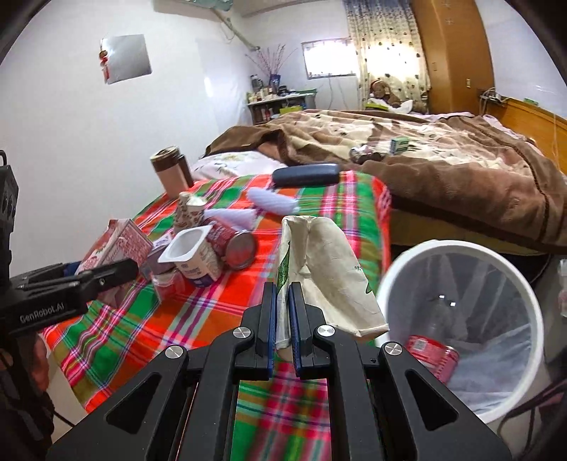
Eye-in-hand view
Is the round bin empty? No, there are items inside.
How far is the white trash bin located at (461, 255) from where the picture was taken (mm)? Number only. 222
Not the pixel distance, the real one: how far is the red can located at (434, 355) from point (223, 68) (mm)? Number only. 2514
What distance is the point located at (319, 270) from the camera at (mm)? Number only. 126
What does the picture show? A black gripper holds a crumpled whitish item over a plaid-covered table cluttered with small items, with a round white bin and a bed nearby.
